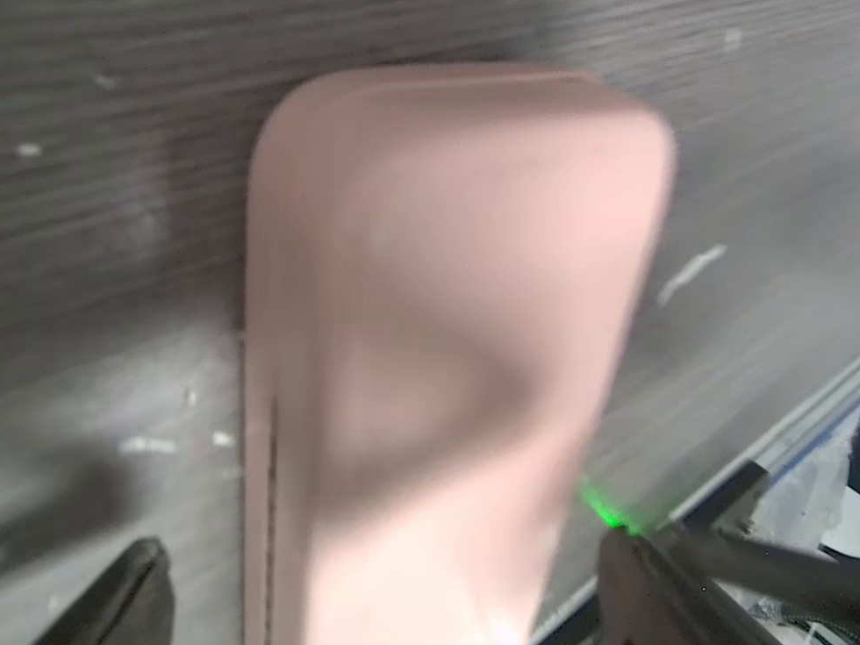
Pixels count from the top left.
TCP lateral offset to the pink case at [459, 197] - right: 1.0 cm
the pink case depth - 7.0 cm
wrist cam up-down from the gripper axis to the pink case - up: 6.1 cm
